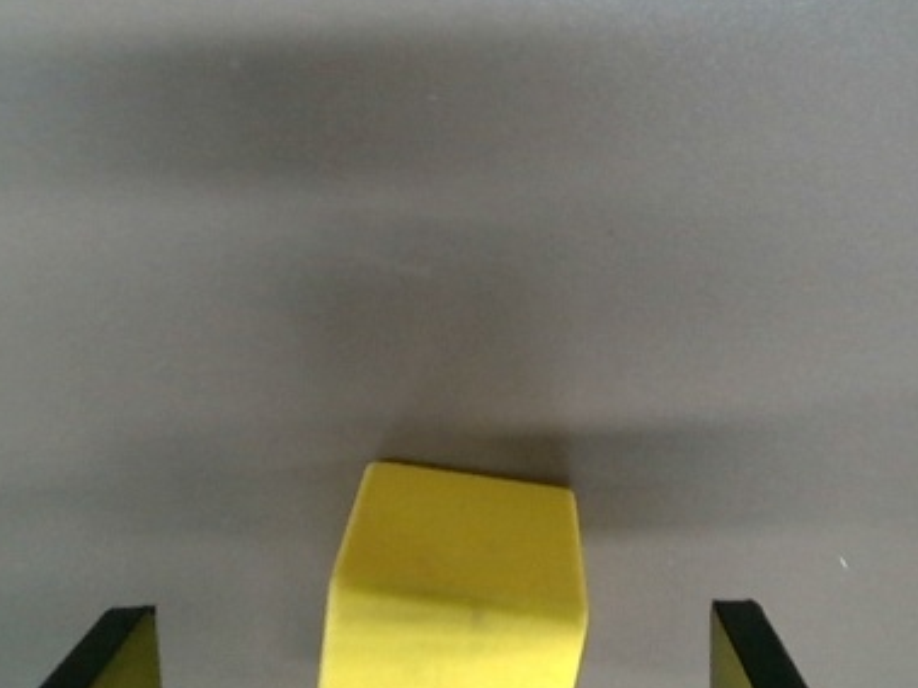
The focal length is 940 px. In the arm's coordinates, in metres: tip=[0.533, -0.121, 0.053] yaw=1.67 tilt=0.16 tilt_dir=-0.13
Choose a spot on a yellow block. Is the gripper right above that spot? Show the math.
Yellow block: at (456, 616)
Spot straight below the gripper: (447, 545)
Offset right in the image ≈ 0.003 m
Offset up in the image ≈ -0.007 m
Image right, in the arm's axes = (cos(yaw), sin(yaw)) = (cos(1.67), sin(1.67)) = (-0.099, 0.995)
Image up, in the arm's axes = (-sin(yaw), cos(yaw)) = (-0.995, -0.099)
Move = offset right × image right + offset up × image up = 0.003 × (-0.099, 0.995) + (-0.007) × (-0.995, -0.099) = (0.007, 0.004) m
Goal = tip + move = (0.533, -0.121) + (0.007, 0.004) = (0.540, -0.117) m
Distance to move = √(0.007² + 0.004²) = 0.008 m
Lined up (within 0.02 m)? 0.008 < 0.02, so yes
